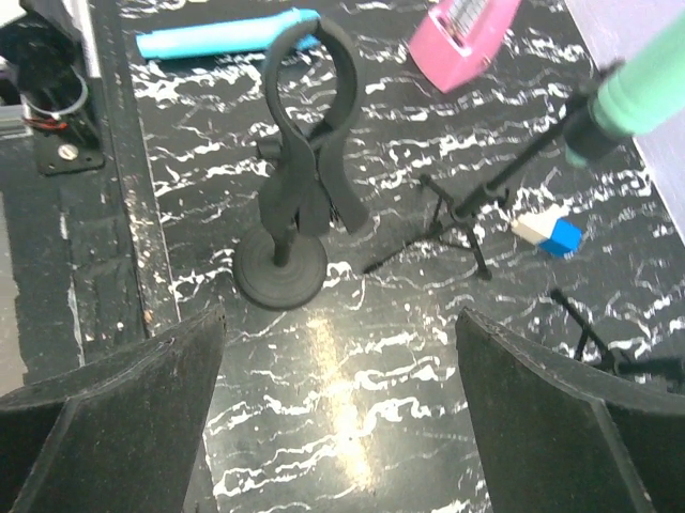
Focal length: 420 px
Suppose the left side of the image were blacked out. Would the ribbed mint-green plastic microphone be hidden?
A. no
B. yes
A.
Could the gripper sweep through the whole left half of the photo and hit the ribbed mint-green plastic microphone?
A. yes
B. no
B.
